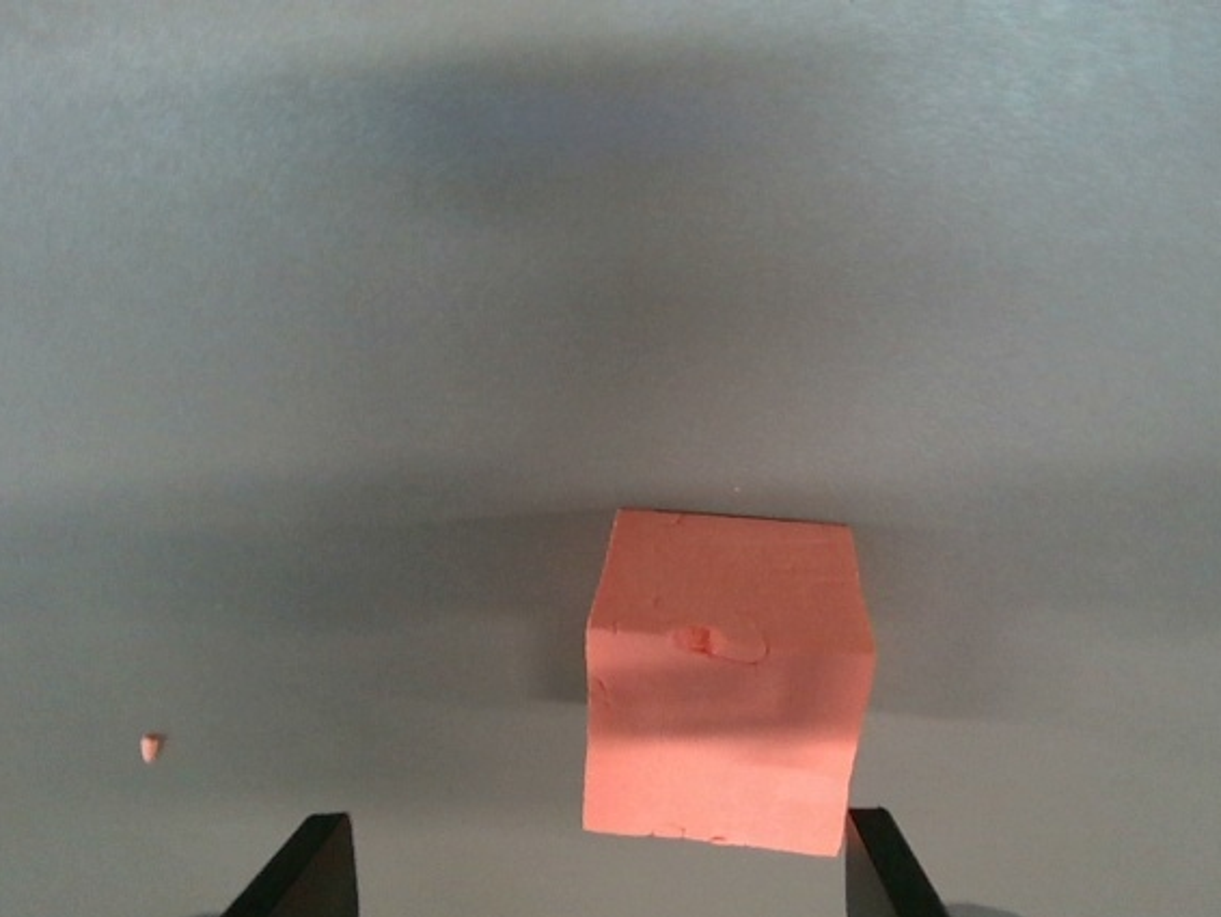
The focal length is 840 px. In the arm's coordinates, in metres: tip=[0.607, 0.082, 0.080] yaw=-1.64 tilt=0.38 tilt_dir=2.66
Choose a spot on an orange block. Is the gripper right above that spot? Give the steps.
Orange block: pixel (730, 657)
Spot straight below the gripper: (630, 719)
Gap right in the image: about 0.023 m
Gap up in the image: about 0.019 m
Image right, in the arm's axes = (cos(yaw), sin(yaw)) = (cos(-1.64), sin(-1.64)) = (-0.069, -0.998)
Image up, in the arm's axes = (-sin(yaw), cos(yaw)) = (0.998, -0.069)
Move = gap right * image right + gap up * image up = 0.023 * (-0.069, -0.998) + 0.019 * (0.998, -0.069) = (0.017, -0.024) m
Goal = tip + move = (0.607, 0.082) + (0.017, -0.024) = (0.624, 0.058) m
Distance to move = sqrt(0.017^2 + (-0.024)^2) = 0.029 m
Lined up (within 0.02 m)? 0.029 >= 0.02, so no
